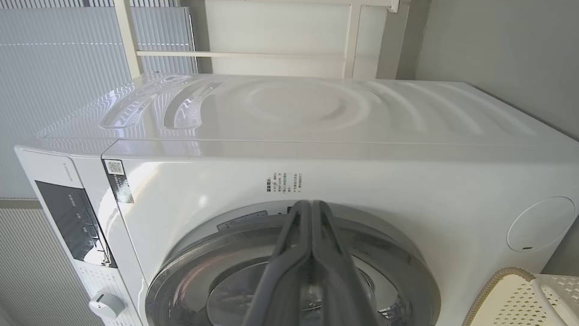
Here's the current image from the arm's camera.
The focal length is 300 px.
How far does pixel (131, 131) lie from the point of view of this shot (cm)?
Maybe 41.8 centimeters.

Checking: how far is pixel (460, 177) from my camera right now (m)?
I'd say 0.362 meters.

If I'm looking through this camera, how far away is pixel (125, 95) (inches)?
Around 21.3 inches.

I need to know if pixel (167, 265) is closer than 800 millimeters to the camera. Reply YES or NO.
YES

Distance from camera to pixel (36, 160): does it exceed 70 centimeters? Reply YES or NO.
NO

